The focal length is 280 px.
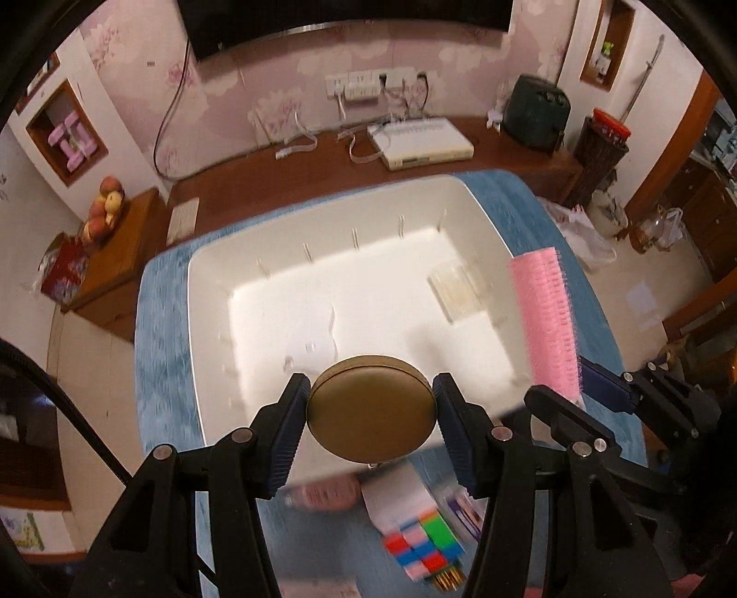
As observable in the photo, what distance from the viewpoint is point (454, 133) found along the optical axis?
0.846 metres

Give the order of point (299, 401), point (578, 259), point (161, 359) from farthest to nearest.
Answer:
point (578, 259) > point (161, 359) > point (299, 401)

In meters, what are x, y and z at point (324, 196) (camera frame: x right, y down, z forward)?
(-0.130, -0.328, 0.784)

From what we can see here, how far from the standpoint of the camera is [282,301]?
0.322 m

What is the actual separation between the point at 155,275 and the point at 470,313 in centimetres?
45.7

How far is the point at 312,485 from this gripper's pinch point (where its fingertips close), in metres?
0.177

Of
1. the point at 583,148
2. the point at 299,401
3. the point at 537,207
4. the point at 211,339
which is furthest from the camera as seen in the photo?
the point at 583,148

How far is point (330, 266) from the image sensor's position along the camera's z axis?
337mm

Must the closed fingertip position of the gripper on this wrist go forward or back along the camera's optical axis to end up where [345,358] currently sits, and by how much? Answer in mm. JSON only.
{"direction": "forward", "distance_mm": 164}

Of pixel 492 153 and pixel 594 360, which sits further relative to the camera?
pixel 492 153

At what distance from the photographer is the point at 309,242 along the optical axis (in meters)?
0.308

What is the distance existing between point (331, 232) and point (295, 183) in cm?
62.4

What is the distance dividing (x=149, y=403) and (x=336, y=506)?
0.886 feet

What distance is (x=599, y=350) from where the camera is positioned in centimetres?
27.8

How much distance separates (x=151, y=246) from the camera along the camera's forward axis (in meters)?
0.713

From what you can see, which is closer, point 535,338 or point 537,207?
point 535,338

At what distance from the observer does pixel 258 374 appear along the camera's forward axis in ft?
0.947

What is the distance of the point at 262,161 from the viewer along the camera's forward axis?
0.883 metres

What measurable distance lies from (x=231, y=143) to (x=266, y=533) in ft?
3.803

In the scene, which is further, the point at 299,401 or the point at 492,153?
the point at 492,153

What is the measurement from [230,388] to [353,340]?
142 millimetres

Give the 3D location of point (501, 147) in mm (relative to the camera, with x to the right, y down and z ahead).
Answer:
(517, -621, 883)

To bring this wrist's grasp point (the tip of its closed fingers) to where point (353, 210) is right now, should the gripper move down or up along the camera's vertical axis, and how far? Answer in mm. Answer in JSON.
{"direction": "up", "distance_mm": 136}

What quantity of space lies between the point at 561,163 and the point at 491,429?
1.288 m

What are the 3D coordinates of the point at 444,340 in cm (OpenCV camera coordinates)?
(8.3, 3.6, 29.8)

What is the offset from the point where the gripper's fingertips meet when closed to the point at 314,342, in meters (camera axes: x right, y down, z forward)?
(-0.055, 0.002, 0.156)

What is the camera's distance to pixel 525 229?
0.354 m
